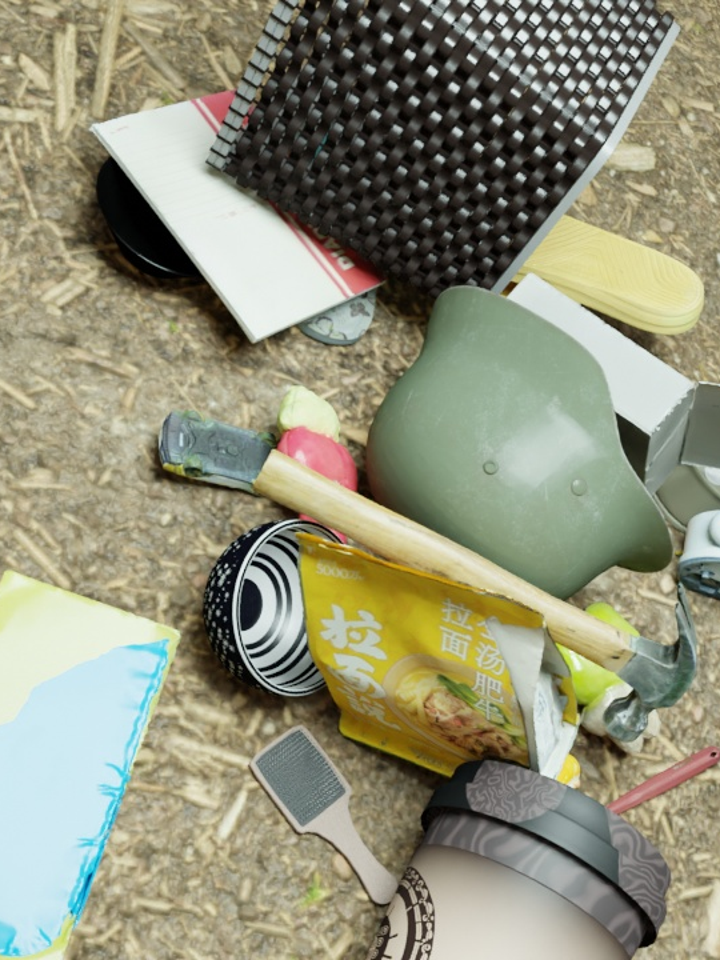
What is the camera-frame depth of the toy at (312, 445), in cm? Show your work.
Edges: (291, 387), (353, 491)
Real size across the view ~ 9.1 cm
Apparent size = sqrt((353 - 291)**2 + (491 - 387)**2) = 121 px
Focal length ~ 1220 px
Depth = focal length * real size / apparent size = 1220 * 9.1 / 121 = 91.8 cm
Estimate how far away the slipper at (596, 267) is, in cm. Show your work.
Edges: (537, 245), (703, 310)
Real size across the view ~ 16.3 cm
Apparent size = sqrt((703 - 537)**2 + (310 - 245)**2) = 178 px
Depth = focal length * real size / apparent size = 1220 * 16.3 / 178 = 111.7 cm
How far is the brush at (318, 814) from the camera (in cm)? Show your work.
Edges: (271, 741), (390, 901)
Real size across the view ~ 13.6 cm
Apparent size = sqrt((390 - 271)**2 + (901 - 741)**2) = 199 px
Depth = focal length * real size / apparent size = 1220 * 13.6 / 199 = 83.4 cm
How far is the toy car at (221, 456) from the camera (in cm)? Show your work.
Edges: (159, 436), (263, 467)
Real size across the view ~ 8.1 cm
Apparent size = sqrt((263 - 159)**2 + (467 - 436)**2) = 109 px
Depth = focal length * real size / apparent size = 1220 * 8.1 / 109 = 90.7 cm
